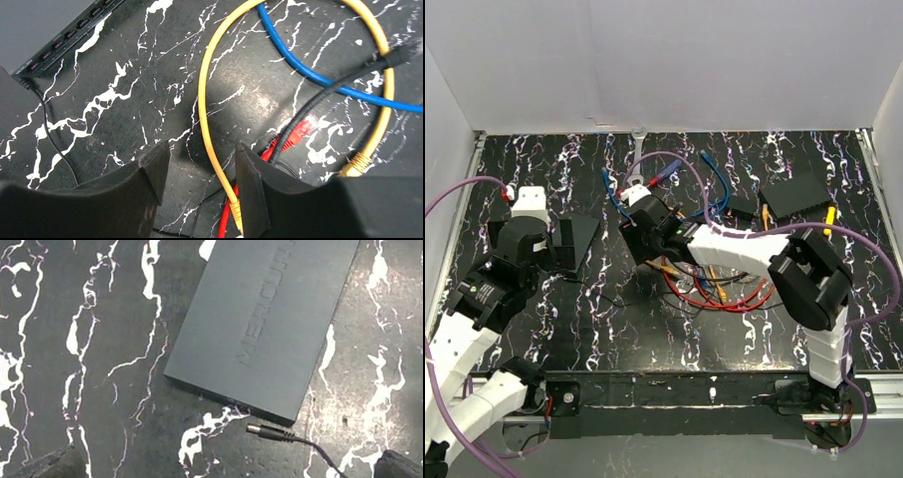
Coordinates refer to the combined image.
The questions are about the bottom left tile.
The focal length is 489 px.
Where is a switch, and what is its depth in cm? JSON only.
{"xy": [268, 301], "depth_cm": 34.7}
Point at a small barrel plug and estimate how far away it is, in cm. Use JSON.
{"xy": [268, 433], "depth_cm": 35.7}
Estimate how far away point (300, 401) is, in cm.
33.5
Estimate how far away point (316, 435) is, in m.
0.356
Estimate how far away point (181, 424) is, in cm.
36.5
